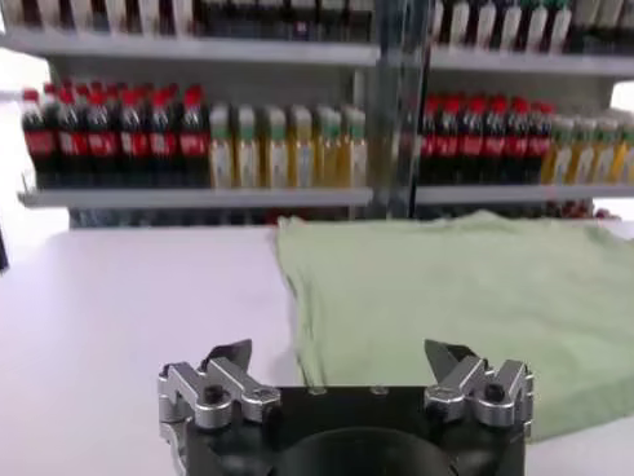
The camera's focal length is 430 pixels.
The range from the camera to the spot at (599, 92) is 62.4 inches.
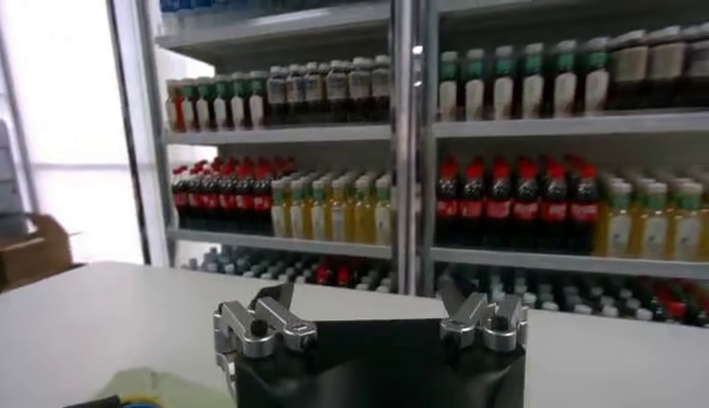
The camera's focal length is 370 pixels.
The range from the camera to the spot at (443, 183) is 41.3 inches.
